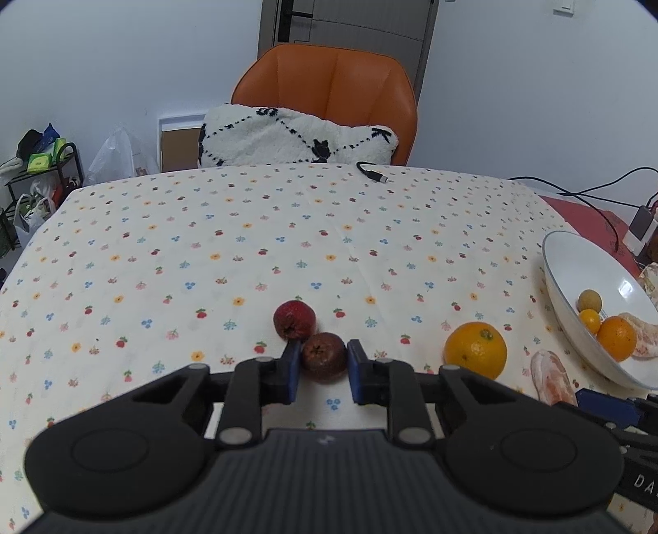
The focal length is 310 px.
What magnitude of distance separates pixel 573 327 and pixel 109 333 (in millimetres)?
333

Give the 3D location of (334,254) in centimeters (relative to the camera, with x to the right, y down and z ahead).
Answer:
(0.7, -1.5, 24.6)

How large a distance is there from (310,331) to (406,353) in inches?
2.47

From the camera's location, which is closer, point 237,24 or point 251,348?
point 251,348

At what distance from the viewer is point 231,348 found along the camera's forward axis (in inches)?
6.74

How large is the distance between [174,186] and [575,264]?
46.4 cm

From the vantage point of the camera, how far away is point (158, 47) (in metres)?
0.984

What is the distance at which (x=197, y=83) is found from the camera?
3.895ft

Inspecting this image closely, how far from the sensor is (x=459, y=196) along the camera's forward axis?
0.370 metres

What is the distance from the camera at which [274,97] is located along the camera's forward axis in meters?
0.707

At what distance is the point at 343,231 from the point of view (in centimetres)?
27.2

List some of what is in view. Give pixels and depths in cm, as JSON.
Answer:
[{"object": "dark red fruit", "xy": [323, 356], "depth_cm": 14.8}, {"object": "tabletop", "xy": [206, 247], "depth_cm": 23.5}, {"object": "white patterned cushion", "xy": [296, 137], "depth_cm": 66.4}, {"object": "orange chair", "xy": [329, 86], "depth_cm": 72.4}]

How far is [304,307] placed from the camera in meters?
0.176

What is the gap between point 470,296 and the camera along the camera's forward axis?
22.9 centimetres

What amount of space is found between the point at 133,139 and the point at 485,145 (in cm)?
157.7

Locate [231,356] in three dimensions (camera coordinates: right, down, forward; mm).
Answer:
(-54, 48, 167)

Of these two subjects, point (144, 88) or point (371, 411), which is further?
point (144, 88)

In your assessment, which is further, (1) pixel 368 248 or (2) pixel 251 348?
(1) pixel 368 248
